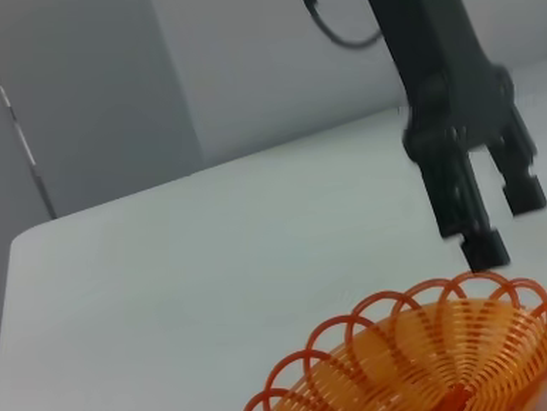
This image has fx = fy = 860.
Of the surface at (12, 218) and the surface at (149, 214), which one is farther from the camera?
The surface at (12, 218)
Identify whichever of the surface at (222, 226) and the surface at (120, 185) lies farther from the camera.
The surface at (120, 185)
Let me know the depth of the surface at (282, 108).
88.6 centimetres
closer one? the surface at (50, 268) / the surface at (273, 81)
The surface at (50, 268)
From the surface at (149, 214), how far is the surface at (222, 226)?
10.6 centimetres
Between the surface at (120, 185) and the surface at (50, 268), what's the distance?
36.4 centimetres
